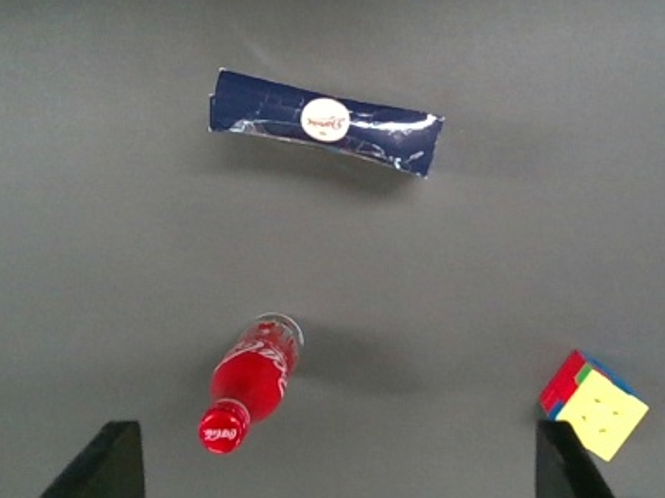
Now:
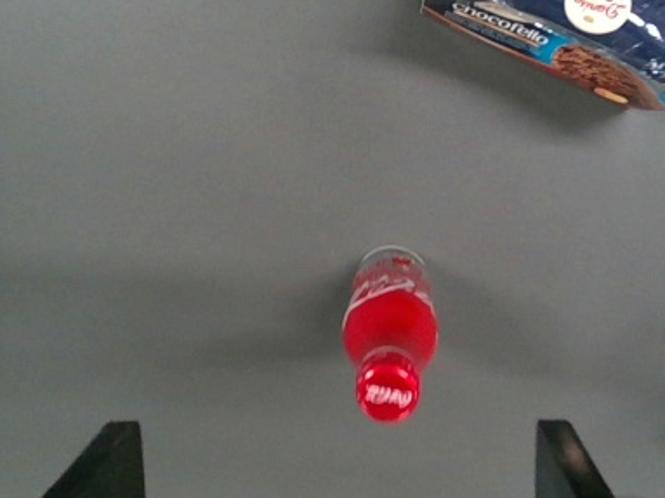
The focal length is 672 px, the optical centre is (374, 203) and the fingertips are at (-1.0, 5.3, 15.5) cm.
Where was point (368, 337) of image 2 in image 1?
[219, 393]
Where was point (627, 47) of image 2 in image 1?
[357, 145]
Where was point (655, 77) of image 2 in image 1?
[383, 161]
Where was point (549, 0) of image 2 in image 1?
[291, 126]
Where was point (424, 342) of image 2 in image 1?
[266, 388]
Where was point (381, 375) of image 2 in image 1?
[214, 421]
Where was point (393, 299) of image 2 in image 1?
[238, 360]
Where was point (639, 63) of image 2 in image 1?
[369, 154]
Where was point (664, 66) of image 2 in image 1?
[385, 153]
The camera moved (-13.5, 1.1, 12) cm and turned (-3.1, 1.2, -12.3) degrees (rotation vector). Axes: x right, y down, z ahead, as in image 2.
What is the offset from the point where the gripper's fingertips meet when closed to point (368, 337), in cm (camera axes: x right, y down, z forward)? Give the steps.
In image 1: (219, 393)
Lens distortion: small
Without the rotation = (219, 393) rotated by (3.1, -1.2, 12.3) degrees = (173, 317)
Shift in x = 173 - 368 = -195 px
Pixels from centre = 173 - 374 = -201 px
Depth = (focal length * move right - pixels from centre * move ahead) / shift = (672 * (-13.5) - (-201) * 12) / (-195) = (-9072 - (-2412)) / (-195) = -6660 / (-195) = 34.2 cm
Right of the camera = (x - centre x) * depth / focal length = (368 - 374) * 34.2 / 672 = -0.3 cm
Down from the camera = (y - centre y) * depth / focal length = (337 - 203) * 34.2 / 672 = 6.8 cm
Offset = (right, down, depth) - fingertips = (-0.3, 6.8, 34.2) - (-1.0, 5.3, 15.5) = (0.7, 1.5, 18.7) cm
Between the fingers? no
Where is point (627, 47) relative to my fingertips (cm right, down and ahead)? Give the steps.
In image 1: (357, 145)
Lens distortion: small
Without the rotation = (357, 145) rotated by (3.1, -1.2, 12.3) degrees = (360, 105)
Shift in x = 360 - 627 = -267 px
Pixels from centre = 360 - 374 = -14 px
Depth = (focal length * move right - pixels from centre * move ahead) / shift = (672 * (-13.5) - (-14) * 12) / (-267) = (-9072 - (-168)) / (-267) = -8904 / (-267) = 33.3 cm
Right of the camera = (x - centre x) * depth / focal length = (627 - 374) * 33.3 / 672 = 12.5 cm
Down from the camera = (y - centre y) * depth / focal length = (47 - 203) * 33.3 / 672 = -7.7 cm
Offset = (right, down, depth) - fingertips = (12.5, -7.7, 33.3) - (-1.0, 5.3, 15.5) = (13.5, -13.0, 17.8) cm
Between the fingers? no
